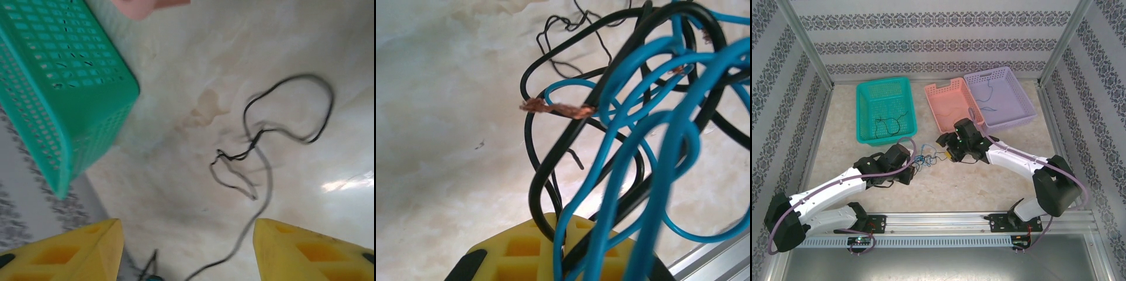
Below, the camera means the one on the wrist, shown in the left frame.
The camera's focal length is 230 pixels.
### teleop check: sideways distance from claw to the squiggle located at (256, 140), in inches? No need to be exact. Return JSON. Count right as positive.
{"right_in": 2}

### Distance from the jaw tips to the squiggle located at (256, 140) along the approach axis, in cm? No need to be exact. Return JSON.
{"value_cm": 9}

